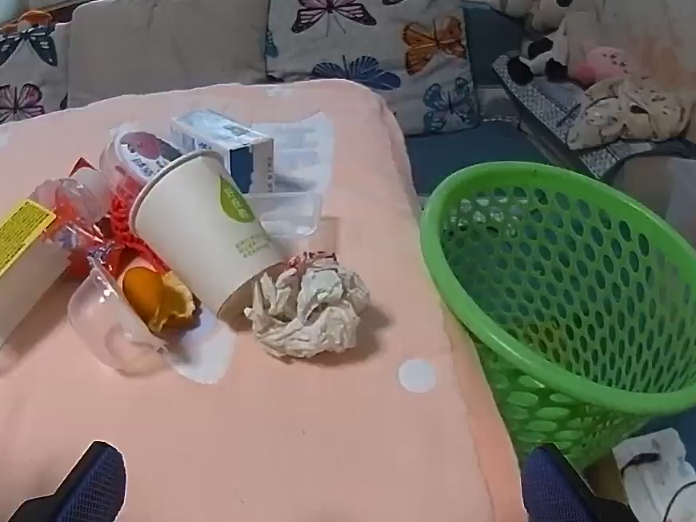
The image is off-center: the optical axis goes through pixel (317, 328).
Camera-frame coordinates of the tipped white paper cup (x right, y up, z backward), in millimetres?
[-67, 42, -269]

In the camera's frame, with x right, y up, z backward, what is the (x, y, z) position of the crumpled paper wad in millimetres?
[-6, -1, -259]

